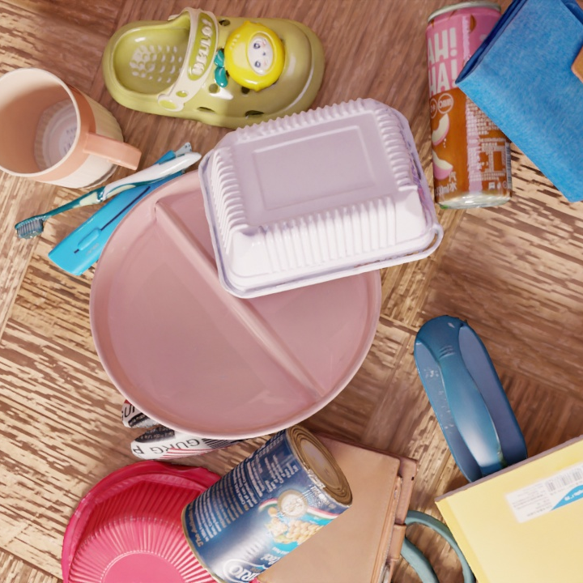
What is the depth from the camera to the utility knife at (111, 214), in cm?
64.5
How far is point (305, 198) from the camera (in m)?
0.532
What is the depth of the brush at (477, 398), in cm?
56.5
